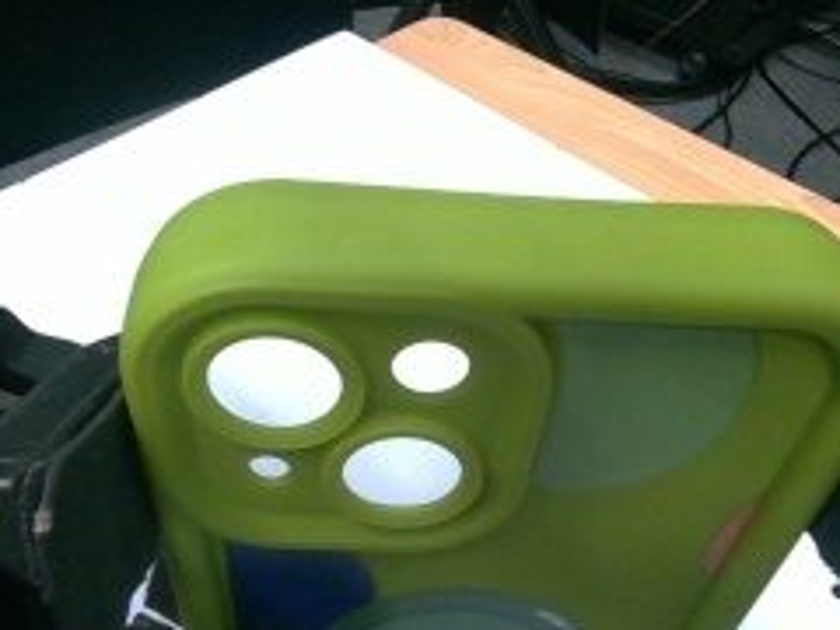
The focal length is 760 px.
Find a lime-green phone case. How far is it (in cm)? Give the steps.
Position in the image: (509, 411)
Edge pixels: (145, 453), (827, 490)
Size in the image = sqrt((827 - 145)^2 + (490 - 453)^2) = 683 px
Physical size: about 6.9 cm
Depth = focal length * physical size / size in the image = 760 * 6.9 / 683 = 7.7 cm
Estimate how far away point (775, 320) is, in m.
0.066
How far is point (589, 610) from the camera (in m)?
0.094
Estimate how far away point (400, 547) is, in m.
0.083
